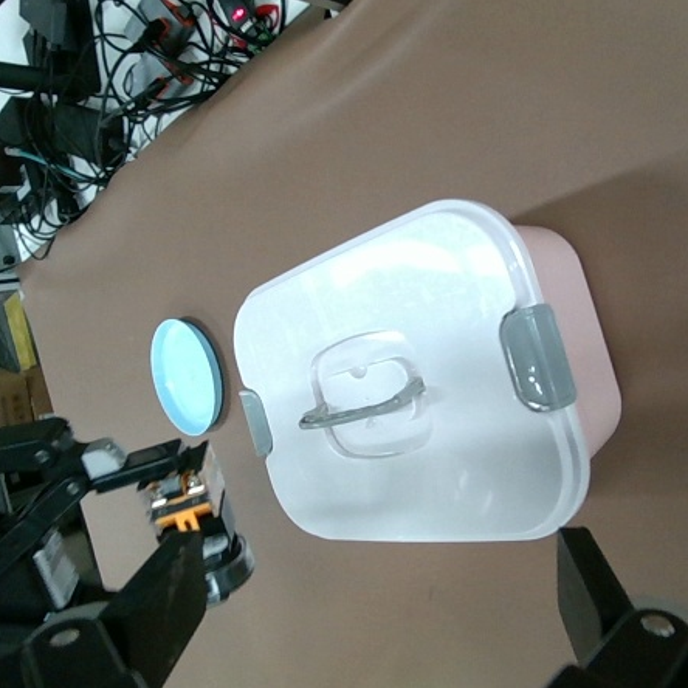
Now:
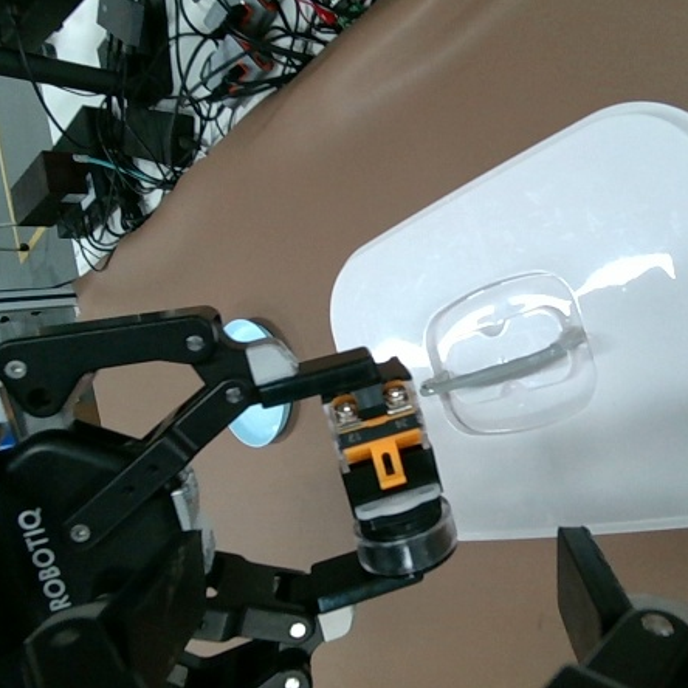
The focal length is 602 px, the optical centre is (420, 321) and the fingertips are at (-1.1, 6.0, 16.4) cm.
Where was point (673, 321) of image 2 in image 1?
[484, 383]
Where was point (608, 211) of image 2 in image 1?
[437, 289]
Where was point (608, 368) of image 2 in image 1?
[441, 413]
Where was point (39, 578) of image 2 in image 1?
out of view
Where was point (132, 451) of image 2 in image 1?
[4, 527]
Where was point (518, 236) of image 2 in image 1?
[374, 299]
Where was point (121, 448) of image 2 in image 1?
out of view
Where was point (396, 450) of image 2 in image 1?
[194, 517]
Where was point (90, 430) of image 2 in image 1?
out of view
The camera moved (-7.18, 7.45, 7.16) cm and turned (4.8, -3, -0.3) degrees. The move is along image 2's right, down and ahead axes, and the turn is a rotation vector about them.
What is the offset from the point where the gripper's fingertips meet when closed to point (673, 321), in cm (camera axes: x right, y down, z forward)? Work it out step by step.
In image 1: (484, 383)
Lens distortion: small
Corrected for the turn = (484, 383) rotated by (-4.8, 3, 0.3) degrees = (517, 436)
Disparity in x = 517 - 673 = -156 px
Pixels from centre = 517 - 420 = 97 px
Depth = (focal length * move right - pixels from centre * move ahead) / disparity = (602 * (-7.18) - 97 * 7.16) / (-156) = (-4322.36 - 694.52) / (-156) = -5016.88 / (-156) = 32.2 cm
Right of the camera = (x - centre x) * depth / focal length = (673 - 420) * 32.2 / 602 = 13.5 cm
Down from the camera = (y - centre y) * depth / focal length = (321 - 321) * 32.2 / 602 = 0.0 cm
Offset = (right, down, depth) - fingertips = (13.5, 0.0, 32.2) - (-1.1, 6.0, 16.4) = (14.6, -6.0, 15.8) cm
Between the fingers? no
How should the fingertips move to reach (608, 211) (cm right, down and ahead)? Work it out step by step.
In image 1: (437, 289)
Lens distortion: small
Corrected for the turn = (437, 289) rotated by (-4.8, 3, 0.3) degrees = (469, 340)
Disparity in x = 469 - 608 = -139 px
Pixels from centre = 469 - 420 = 49 px
Depth = (focal length * move right - pixels from centre * move ahead) / disparity = (602 * (-7.18) - 49 * 7.16) / (-139) = (-4322.36 - 350.84) / (-139) = -4673.2 / (-139) = 33.6 cm
Right of the camera = (x - centre x) * depth / focal length = (608 - 420) * 33.6 / 602 = 10.5 cm
Down from the camera = (y - centre y) * depth / focal length = (211 - 321) * 33.6 / 602 = -6.1 cm
Offset = (right, down, depth) - fingertips = (10.5, -6.1, 33.6) - (-1.1, 6.0, 16.4) = (11.6, -12.1, 17.2) cm
Between the fingers? no
